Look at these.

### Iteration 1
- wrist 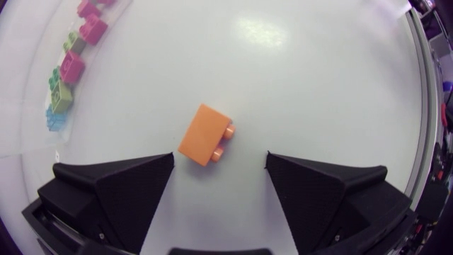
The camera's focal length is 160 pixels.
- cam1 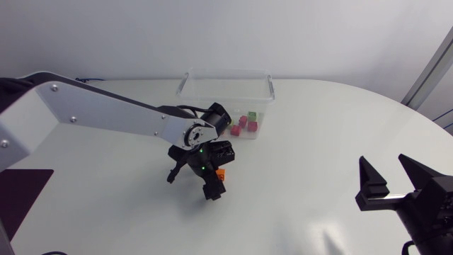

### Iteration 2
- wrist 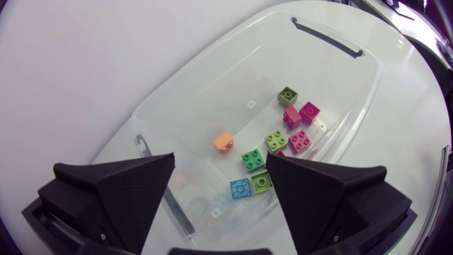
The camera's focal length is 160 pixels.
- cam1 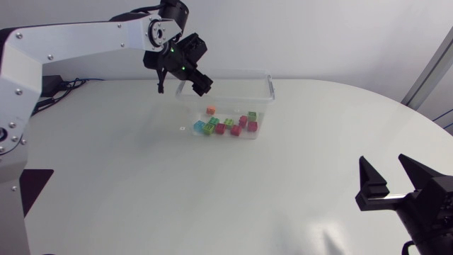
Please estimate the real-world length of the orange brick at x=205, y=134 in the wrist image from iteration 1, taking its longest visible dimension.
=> Around 0.033 meters.
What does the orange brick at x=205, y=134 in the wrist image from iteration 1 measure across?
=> Around 0.022 meters.
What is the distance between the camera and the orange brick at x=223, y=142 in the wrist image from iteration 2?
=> Around 0.279 meters.
